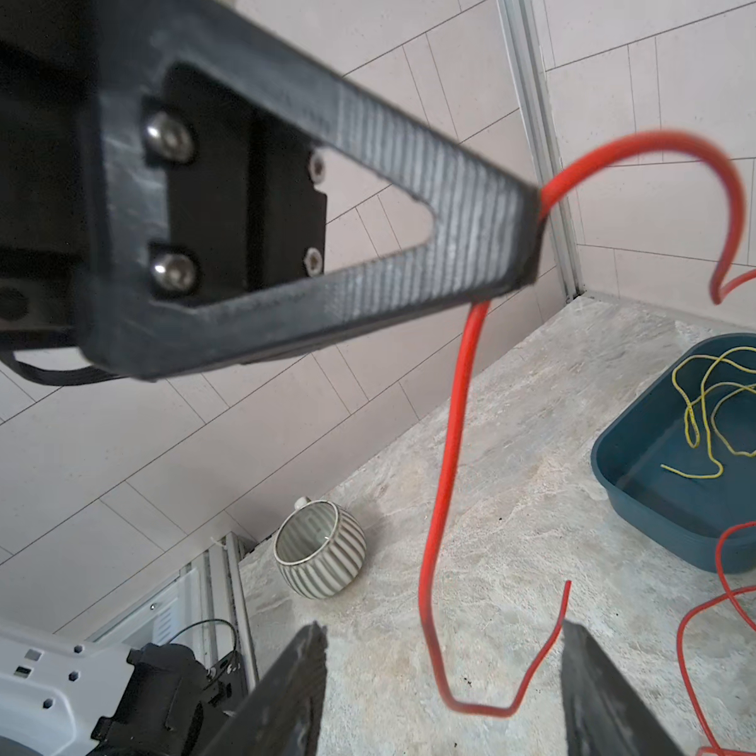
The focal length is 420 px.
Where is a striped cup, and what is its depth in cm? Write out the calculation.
Position in the image: (334, 562)
Opposite edges: (281, 526), (357, 574)
Apparent span = sqrt((357 - 281)^2 + (574 - 526)^2) = 90 px
Real span ≈ 11.1 cm
Distance from the camera = focal length * real span / apparent span = 420 * 11.1 / 90 = 51.8 cm
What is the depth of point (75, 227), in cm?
7.9
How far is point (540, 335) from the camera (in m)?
0.730
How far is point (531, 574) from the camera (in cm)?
43.5
